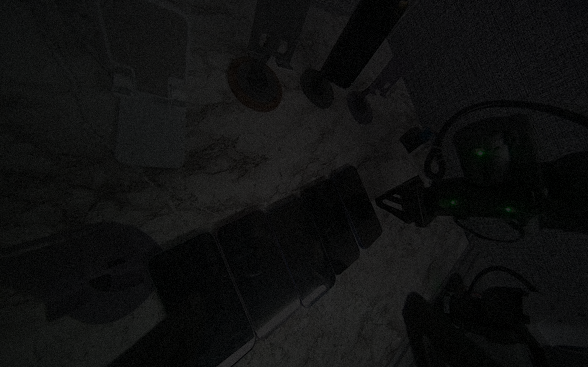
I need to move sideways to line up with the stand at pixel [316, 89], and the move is 3.4 centimeters to the right.
